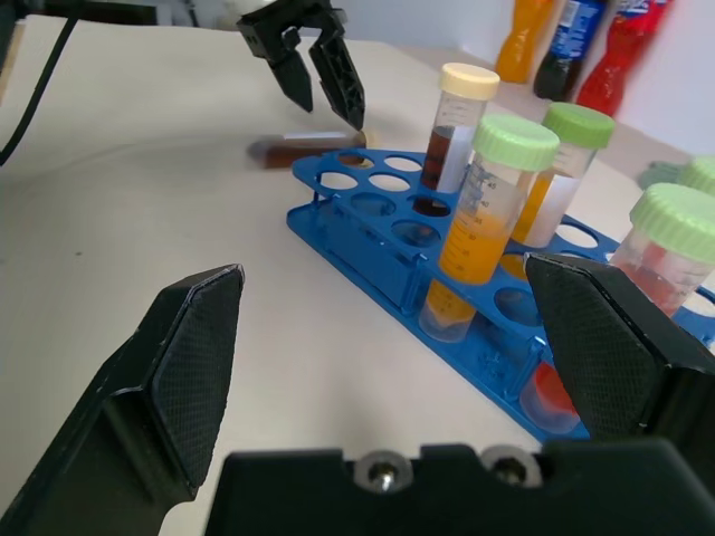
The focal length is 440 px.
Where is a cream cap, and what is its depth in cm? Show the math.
Pixel: (465, 80)
Edge pixels: (441, 74), (496, 88)
Size in pixels = √((496 - 441)² + (88 - 74)²) = 57 px
Physical size ≈ 3.1 cm
Distance from the camera = focal length · physical size / size in pixels = 440 · 3.1 / 57 = 23.9 cm
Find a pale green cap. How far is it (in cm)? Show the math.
Pixel: (509, 140)
Edge pixels: (477, 130), (554, 155)
Size in pixels = √((554 - 477)² + (155 - 130)²) = 81 px
Physical size ≈ 3.2 cm
Distance from the camera = focal length · physical size / size in pixels = 440 · 3.2 / 81 = 17.4 cm
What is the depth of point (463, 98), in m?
0.250
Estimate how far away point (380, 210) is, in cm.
27.3
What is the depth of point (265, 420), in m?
0.189
